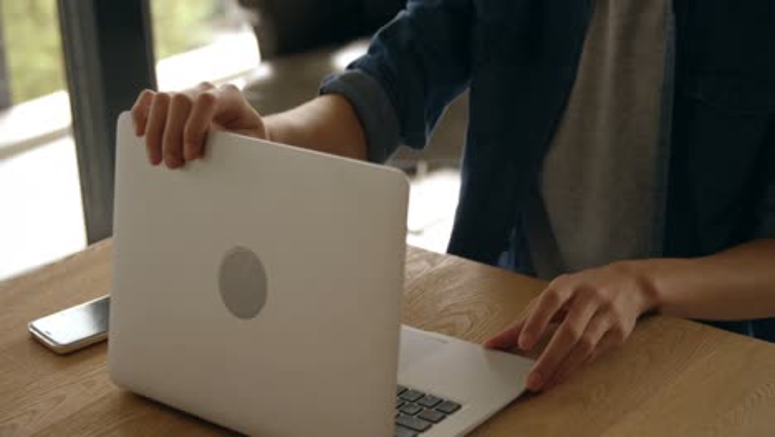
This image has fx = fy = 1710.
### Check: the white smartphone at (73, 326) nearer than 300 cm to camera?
Yes

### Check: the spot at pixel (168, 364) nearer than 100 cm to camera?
No

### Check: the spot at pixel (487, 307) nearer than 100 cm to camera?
No

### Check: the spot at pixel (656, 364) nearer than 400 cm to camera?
Yes

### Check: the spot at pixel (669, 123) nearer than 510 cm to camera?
Yes

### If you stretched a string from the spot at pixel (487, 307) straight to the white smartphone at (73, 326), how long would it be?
44.5 cm

